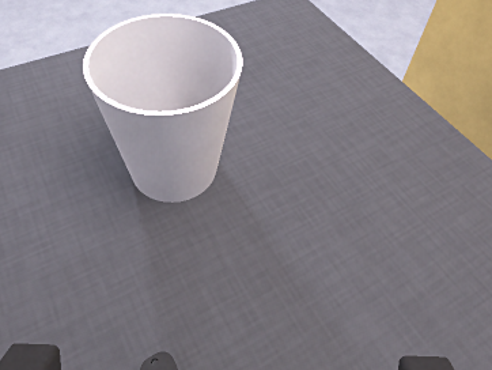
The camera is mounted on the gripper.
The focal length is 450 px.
What's the forward offset of the cup from the fingertips along the tool axis? Give it in cm. Tell me briefly.
23.7 centimetres or so.
Would the hand remain short of point x=366, y=242 following a 32 centimetres forward move along its axis?
No
From the wrist camera, does the cup show up left or right of the gripper? Tell me briefly.
Hmm, left.
What's the lateral misalignment of point x=273, y=127 relative to the jaws? Give it in cm. Tell me briefly.
2.3 centimetres to the right, approximately.
Work out how far the gripper fingertips are from point x=328, y=155. Give it in cm. Tell me briefly.
26.7 centimetres away.
Left/right offset of point x=366, y=242 with respect to the end effector? Give it in cm. Tell me briefly.
Should be 8.2 centimetres to the right.
How far in the gripper's pointing direction does point x=273, y=127 lie beyond the fingertips? Give it in cm. Tell me briefly.
27.7 centimetres ahead.
